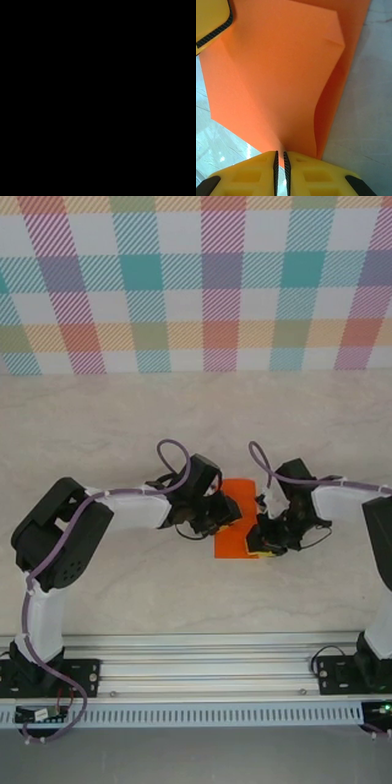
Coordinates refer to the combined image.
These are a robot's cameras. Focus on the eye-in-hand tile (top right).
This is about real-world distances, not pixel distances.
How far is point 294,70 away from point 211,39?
0.145 feet

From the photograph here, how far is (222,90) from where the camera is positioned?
103 mm

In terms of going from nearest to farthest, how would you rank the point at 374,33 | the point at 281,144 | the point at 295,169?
the point at 374,33 < the point at 295,169 < the point at 281,144

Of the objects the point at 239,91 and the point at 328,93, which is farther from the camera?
the point at 239,91

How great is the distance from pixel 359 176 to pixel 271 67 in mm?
59

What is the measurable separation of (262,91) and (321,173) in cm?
4.7

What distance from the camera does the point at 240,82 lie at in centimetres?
8.9

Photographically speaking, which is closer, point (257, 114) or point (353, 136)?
point (353, 136)

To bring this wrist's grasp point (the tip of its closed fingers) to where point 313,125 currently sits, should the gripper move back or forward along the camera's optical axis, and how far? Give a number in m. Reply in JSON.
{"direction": "back", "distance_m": 0.020}

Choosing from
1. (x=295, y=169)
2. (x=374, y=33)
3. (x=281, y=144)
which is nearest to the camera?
(x=374, y=33)

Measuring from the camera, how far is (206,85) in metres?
0.114

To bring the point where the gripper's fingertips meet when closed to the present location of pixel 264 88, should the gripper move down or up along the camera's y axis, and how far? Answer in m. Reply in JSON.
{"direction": "up", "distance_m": 0.040}

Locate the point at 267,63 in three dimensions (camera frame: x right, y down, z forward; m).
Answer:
(-0.012, -0.016, 0.072)

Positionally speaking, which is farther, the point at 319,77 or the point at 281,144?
the point at 281,144

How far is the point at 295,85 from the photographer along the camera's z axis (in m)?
0.069

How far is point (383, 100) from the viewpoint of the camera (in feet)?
0.173

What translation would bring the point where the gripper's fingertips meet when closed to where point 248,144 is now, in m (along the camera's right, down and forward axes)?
(-0.027, -0.001, 0.022)

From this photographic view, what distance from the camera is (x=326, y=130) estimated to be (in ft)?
0.228

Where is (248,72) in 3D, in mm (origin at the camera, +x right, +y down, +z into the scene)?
(-24, -13, 82)

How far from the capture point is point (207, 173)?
0.219m

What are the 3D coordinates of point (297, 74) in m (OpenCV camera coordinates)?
(0.001, -0.010, 0.066)

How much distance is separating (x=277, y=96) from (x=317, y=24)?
0.037 m

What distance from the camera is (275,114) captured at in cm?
8.3

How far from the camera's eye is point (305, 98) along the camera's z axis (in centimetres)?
6.9

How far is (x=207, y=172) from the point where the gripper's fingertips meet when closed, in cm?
18.2

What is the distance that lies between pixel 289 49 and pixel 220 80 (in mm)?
59
